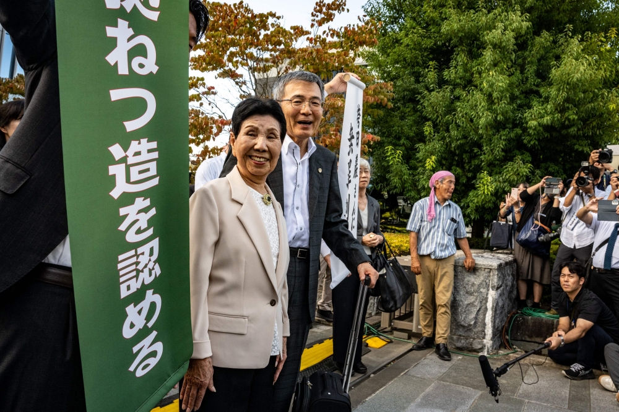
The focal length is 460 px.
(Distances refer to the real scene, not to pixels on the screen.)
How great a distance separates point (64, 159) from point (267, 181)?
136cm

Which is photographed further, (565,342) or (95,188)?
(565,342)

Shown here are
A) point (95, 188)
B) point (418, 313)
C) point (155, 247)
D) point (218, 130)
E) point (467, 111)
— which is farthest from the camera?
point (467, 111)

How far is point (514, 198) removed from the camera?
7.58 meters

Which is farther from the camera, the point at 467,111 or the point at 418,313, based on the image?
the point at 467,111

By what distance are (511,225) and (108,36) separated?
24.6 feet

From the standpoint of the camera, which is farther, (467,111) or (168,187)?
(467,111)

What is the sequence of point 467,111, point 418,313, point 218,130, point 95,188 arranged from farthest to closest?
1. point 467,111
2. point 218,130
3. point 418,313
4. point 95,188

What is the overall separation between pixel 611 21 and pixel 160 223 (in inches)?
602

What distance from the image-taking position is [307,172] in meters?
2.54

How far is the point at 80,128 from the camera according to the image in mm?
1095

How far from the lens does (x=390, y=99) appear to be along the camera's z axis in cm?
1334

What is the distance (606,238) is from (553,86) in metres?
7.12

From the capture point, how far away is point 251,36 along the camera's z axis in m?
9.59

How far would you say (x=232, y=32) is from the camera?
31.6 feet

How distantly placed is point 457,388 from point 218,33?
315 inches

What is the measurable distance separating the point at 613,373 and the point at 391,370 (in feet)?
6.88

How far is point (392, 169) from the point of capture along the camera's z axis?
13.1 m

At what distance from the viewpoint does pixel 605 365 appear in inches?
198

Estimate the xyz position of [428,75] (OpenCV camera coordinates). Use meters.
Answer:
(3.35, -3.66, 13.05)

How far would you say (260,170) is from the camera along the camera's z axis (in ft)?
6.66

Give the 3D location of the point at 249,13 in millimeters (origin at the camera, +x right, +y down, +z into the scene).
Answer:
(-1221, -3928, 9484)

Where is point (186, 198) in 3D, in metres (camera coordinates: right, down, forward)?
(-0.41, -0.02, 1.55)
